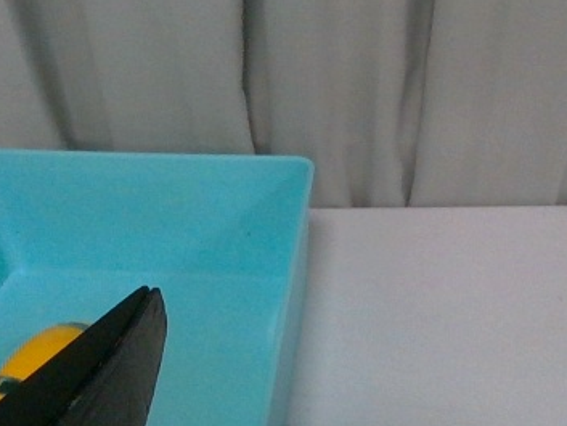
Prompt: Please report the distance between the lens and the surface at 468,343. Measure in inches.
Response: 16.8

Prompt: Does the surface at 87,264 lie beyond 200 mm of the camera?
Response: yes

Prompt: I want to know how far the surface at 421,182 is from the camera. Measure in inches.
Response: 20.3

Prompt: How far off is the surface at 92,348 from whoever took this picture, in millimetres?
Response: 87

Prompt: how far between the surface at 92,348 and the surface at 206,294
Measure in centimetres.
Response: 39.3

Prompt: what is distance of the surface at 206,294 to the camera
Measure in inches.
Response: 18.8

